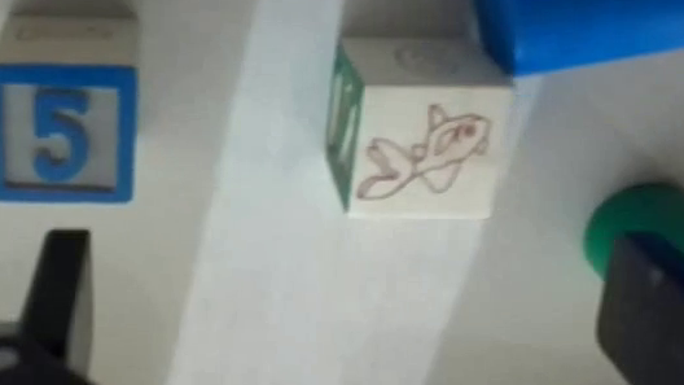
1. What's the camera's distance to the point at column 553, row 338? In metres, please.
0.262 metres from the camera.
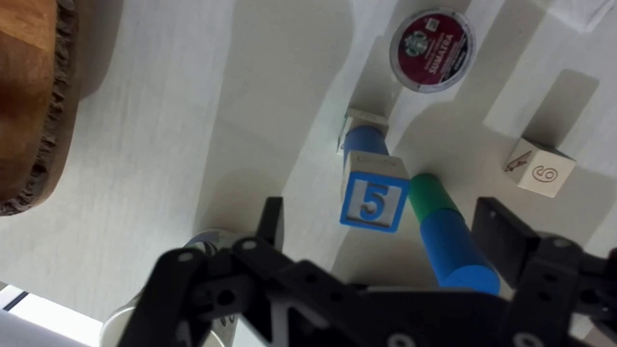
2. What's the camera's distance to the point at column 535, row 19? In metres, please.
0.239 metres from the camera.
